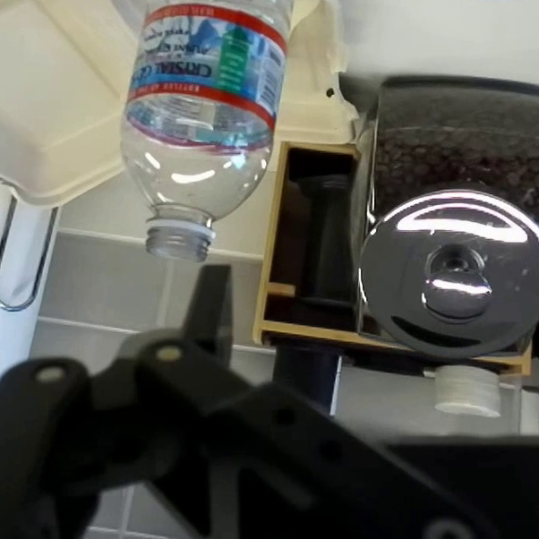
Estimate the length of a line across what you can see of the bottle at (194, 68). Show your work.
True span ≈ 6.1 cm
Edge pixels: (137, 58), (283, 84)
Apparent span = √((283 - 137)² + (84 - 58)²) = 148 px
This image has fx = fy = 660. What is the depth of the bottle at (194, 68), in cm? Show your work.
Distance = focal length · true span / apparent span = 660 · 6.1 / 148 = 27.2 cm
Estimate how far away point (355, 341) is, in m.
0.600
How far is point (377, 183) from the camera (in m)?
0.452
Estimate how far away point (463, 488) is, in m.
0.086
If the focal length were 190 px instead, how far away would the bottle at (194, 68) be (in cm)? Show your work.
Distance = focal length · true span / apparent span = 190 · 6.1 / 148 = 7.8 cm
